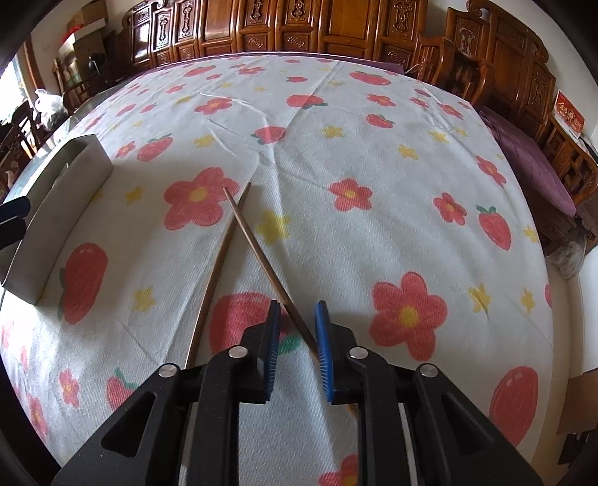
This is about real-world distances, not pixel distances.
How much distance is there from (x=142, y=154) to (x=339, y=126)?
9.14 inches

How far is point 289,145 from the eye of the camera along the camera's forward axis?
0.203 m

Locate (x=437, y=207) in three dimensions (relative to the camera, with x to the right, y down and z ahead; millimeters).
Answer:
(120, -38, 170)

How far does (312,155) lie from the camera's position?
0.196 meters

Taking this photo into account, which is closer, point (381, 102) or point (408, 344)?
point (408, 344)

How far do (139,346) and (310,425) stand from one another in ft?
0.379

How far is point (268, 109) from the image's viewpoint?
0.801 ft

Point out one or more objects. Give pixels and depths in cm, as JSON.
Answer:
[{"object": "counter", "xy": [374, 157], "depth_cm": 19.7}]

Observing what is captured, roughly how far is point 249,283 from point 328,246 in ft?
0.183

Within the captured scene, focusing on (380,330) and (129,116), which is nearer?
(380,330)

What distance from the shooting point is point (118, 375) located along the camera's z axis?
4.04 inches

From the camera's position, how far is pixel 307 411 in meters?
0.102

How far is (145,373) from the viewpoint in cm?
10.7

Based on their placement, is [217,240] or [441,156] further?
[441,156]

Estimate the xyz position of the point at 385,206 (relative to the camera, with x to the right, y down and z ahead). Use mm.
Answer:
(68, -35, 168)

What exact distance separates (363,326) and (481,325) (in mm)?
94

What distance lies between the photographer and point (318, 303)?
0.405 feet

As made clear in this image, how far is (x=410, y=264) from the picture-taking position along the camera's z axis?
0.144 m
